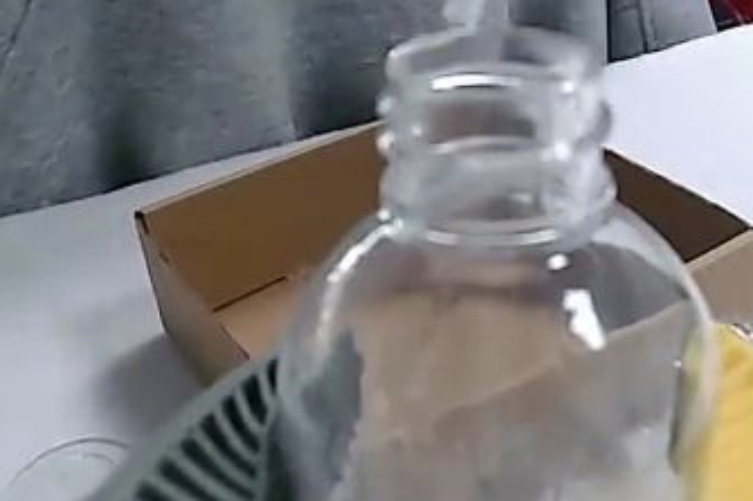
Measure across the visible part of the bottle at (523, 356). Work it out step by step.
True span ≈ 5.6 cm
Edge pixels: (282, 356), (713, 356)
Span in pixels = 713 - 282 = 431 px
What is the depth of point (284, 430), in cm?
13.0
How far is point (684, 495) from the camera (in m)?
0.122
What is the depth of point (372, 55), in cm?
50.1
